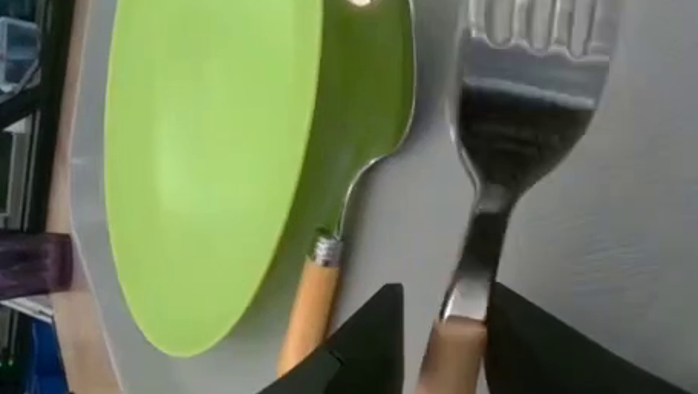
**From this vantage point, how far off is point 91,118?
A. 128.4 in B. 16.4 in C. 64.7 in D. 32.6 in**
B.

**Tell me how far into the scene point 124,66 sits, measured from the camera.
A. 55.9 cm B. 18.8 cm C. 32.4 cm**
C.

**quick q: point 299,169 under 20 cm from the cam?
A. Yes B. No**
A.

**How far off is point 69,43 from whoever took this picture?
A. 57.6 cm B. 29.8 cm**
A.

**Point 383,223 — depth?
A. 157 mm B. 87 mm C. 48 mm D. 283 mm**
A.

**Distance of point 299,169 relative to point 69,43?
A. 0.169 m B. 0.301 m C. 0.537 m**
C.

